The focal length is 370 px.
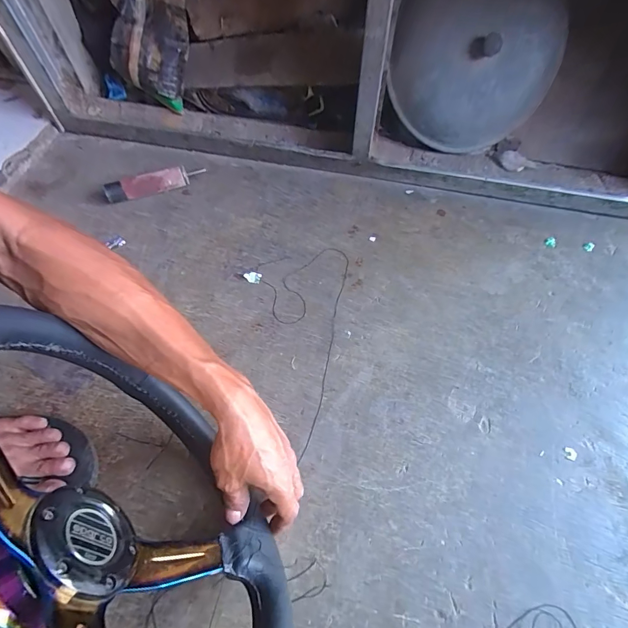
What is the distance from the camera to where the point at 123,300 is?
320 mm

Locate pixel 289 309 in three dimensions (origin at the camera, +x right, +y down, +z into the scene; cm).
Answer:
(-3.5, -0.4, 55.9)

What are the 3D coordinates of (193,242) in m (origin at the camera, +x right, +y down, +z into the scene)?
(-0.197, -0.114, 0.628)

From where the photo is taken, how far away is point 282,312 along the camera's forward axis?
0.56 m

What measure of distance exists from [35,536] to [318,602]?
10.92 inches

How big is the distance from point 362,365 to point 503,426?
0.660ft

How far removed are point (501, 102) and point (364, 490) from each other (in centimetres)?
66.7

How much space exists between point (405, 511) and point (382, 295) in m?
0.30

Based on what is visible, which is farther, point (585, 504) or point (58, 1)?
point (58, 1)

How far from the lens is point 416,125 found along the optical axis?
654 millimetres

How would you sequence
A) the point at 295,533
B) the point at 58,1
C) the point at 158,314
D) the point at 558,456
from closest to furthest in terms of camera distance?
the point at 158,314
the point at 295,533
the point at 558,456
the point at 58,1

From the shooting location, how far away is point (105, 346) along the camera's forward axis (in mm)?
335

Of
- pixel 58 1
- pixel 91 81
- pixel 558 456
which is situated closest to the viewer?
pixel 558 456

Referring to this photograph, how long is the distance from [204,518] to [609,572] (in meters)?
0.46

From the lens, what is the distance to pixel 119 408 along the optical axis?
48.0 cm

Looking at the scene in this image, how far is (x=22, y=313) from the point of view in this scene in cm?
27.9

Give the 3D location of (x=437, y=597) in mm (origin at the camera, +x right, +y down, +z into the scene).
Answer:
(133, 305, 371)

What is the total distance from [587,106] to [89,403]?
0.89 m

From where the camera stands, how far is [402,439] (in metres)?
0.46

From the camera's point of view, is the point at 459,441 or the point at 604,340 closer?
the point at 459,441

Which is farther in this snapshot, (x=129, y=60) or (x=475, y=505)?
(x=129, y=60)

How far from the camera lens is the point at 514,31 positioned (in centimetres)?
57.0

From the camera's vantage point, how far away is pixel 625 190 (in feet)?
2.12
